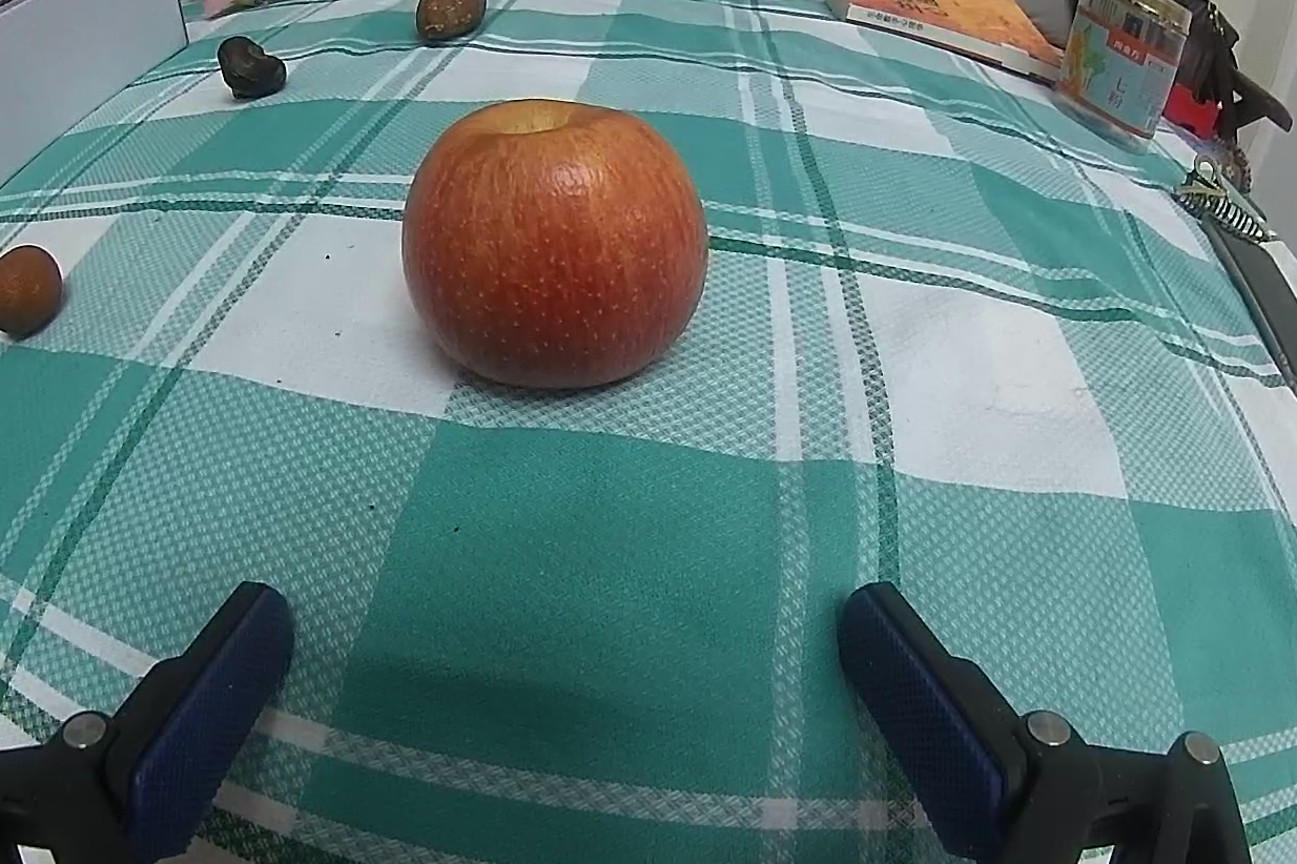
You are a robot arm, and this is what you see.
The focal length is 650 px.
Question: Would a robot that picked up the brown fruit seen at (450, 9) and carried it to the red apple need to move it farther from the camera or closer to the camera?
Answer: Closer

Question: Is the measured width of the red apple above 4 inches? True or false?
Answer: False

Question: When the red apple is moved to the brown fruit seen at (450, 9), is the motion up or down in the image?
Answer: Up

